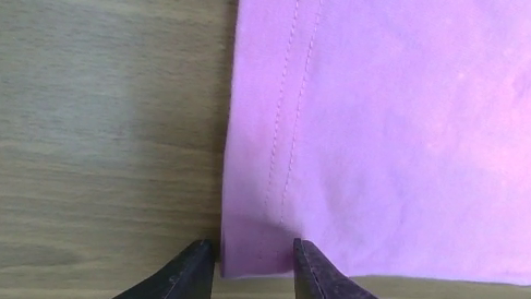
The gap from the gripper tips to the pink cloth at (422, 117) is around 7.2 centimeters.
